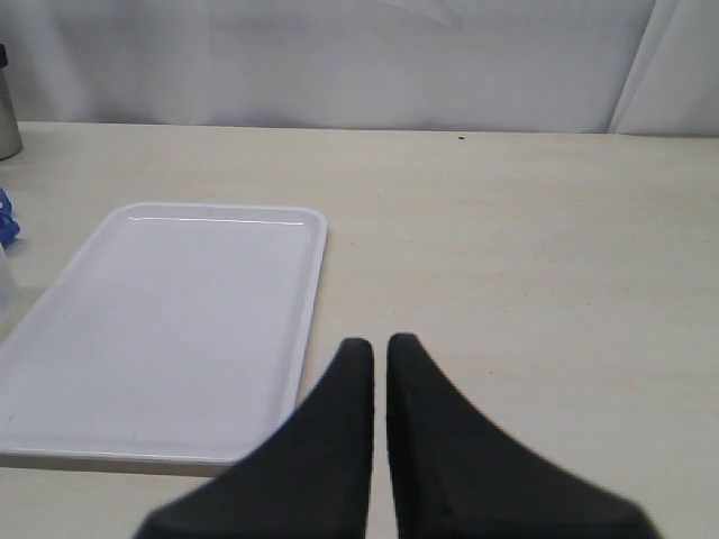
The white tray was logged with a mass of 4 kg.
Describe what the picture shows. An empty white tray sits on the left of a light wood-toned table, with dark gripper fingers in the foreground, a pale curtain-like backdrop behind, and a few objects cut off at the left edge.
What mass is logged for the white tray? 4 kg
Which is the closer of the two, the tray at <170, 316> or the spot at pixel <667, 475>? The spot at pixel <667, 475>
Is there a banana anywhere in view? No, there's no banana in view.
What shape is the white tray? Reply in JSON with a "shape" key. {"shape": "rectangle with rounded corners"}
